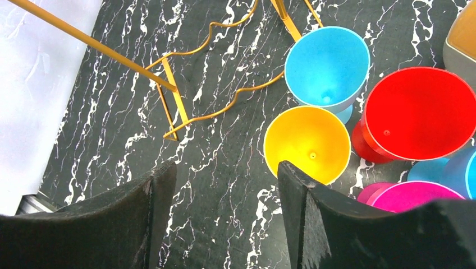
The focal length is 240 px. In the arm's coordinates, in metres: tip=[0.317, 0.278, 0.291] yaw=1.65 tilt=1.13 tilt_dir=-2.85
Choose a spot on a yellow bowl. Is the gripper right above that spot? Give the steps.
Yellow bowl: at (306, 137)
Where the gripper would land: (297, 179)
Gap right in the picture: about 0.031 m
Gap up in the picture: about 0.049 m
Picture right, in the arm's axes = (cos(yaw), sin(yaw)) = (cos(1.65), sin(1.65)) = (-0.079, 0.997)
Picture up, in the arm's axes = (-sin(yaw), cos(yaw)) = (-0.997, -0.079)
Move = gap right * picture right + gap up * picture up = 0.031 * (-0.079, 0.997) + 0.049 * (-0.997, -0.079) = (-0.051, 0.027) m
Goal = tip + move = (0.317, 0.278) + (-0.051, 0.027) = (0.266, 0.305) m
Distance to move = sqrt((-0.051)^2 + 0.027^2) = 0.058 m
Lined up (within 0.02 m)? 0.058 >= 0.02, so no
